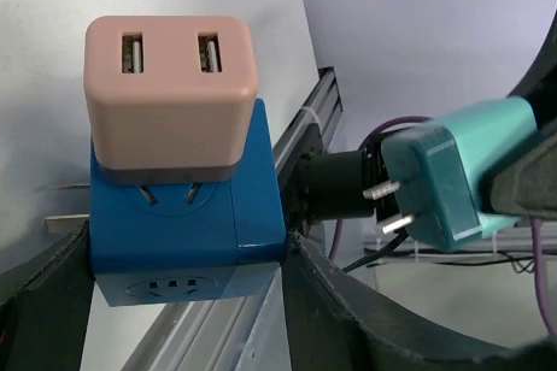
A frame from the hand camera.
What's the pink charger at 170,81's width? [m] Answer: approx. 0.038 m
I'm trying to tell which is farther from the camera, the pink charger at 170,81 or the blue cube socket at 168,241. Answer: the blue cube socket
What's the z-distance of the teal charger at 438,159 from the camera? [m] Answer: approx. 0.149 m
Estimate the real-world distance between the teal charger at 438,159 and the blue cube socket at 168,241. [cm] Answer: approx. 8.9 cm
